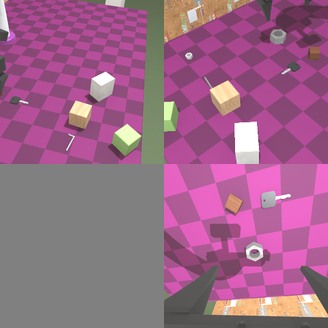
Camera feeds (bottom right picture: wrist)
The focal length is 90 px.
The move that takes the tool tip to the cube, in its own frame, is 4.0 centimeters to the left, 7.1 centimeters up and 8.3 centimeters forward.
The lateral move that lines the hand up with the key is 2.9 centimeters to the right.
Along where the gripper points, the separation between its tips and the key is 10.2 centimeters.
